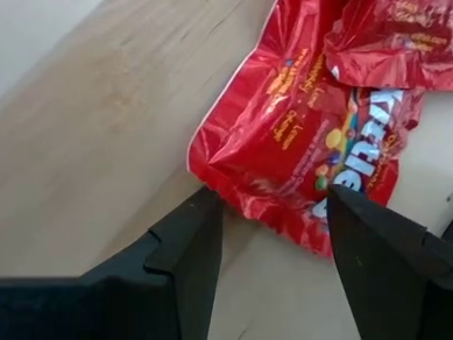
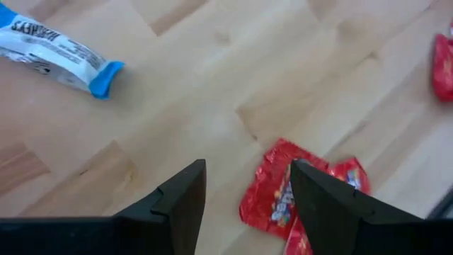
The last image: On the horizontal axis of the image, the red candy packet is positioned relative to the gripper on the right.
